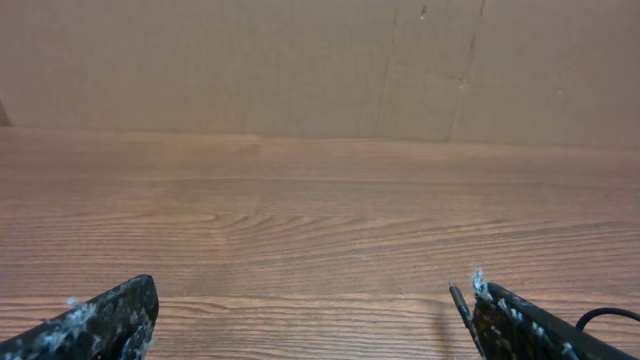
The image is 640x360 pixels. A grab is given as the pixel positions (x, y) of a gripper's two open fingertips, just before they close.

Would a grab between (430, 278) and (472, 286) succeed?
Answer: No

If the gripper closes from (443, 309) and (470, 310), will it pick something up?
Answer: Yes

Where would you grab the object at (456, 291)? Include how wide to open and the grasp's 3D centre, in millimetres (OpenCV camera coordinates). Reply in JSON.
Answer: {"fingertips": [[438, 302], [472, 307]], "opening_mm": 30, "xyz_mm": [123, 114, 295]}

